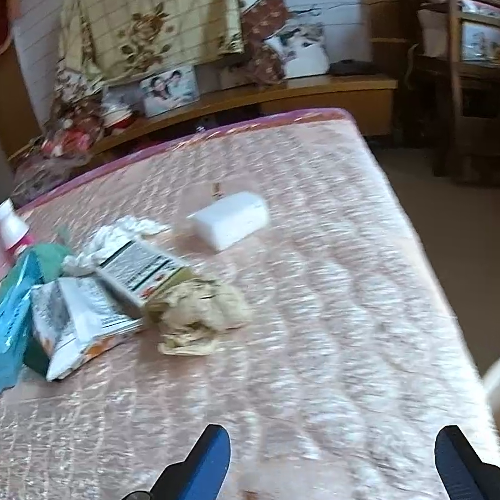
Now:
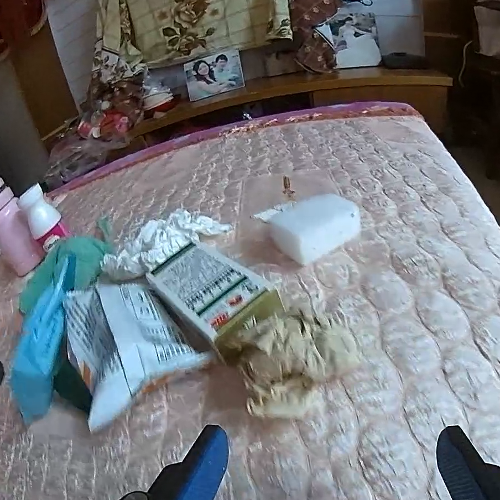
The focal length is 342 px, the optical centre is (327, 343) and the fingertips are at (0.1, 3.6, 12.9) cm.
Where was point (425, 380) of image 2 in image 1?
[307, 326]
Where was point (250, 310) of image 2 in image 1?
[169, 282]
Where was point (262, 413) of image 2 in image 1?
[172, 354]
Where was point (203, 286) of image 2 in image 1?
[138, 270]
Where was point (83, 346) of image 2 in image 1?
[46, 324]
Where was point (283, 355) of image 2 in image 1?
[186, 308]
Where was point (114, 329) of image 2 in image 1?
[69, 307]
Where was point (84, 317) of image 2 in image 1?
[46, 301]
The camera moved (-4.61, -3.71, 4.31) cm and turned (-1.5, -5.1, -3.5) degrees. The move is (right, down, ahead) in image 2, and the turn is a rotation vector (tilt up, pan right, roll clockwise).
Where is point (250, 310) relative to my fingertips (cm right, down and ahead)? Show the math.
Same point in image 1: (169, 282)
Lens distortion: too large to triangulate
Estimated depth ≈ 19.2 cm
Right of the camera = (x - centre x) × depth / focal length = (250 - 327) × 19.2 / 342 = -4.3 cm
Down from the camera = (y - centre y) × depth / focal length = (310 - 343) × 19.2 / 342 = -1.9 cm
Offset = (right, down, depth) - fingertips = (-4.3, -1.9, 19.2) - (0.1, 3.6, 12.9) = (-4.4, -5.5, 6.3) cm
Between the fingers? no
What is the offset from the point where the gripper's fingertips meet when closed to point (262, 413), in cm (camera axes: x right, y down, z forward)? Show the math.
Same point in image 1: (172, 354)
Lens distortion: noticeable, but triangulation still works here
Without the rotation = (172, 354) rotated by (1.5, 5.1, 3.5) degrees = (207, 337)
Shift in y = 337 - 413 = -76 px
Pixels from centre = 337 - 343 = -6 px
Depth = (focal length × move down - pixels from centre × move ahead) / shift = (342 × (-3.71) - (-6) × 4.31) / (-76) = (-1268.82 - (-25.86)) / (-76) = -1242.96 / (-76) = 16.4 cm
Right of the camera = (x - centre x) × depth / focal length = (262 - 327) × 16.4 / 342 = -3.1 cm
Down from the camera = (y - centre y) × depth / focal length = (413 - 343) × 16.4 / 342 = 3.4 cm
Offset = (right, down, depth) - fingertips = (-3.1, 3.4, 16.4) - (0.1, 3.6, 12.9) = (-3.2, -0.2, 3.5) cm
Between the fingers? no
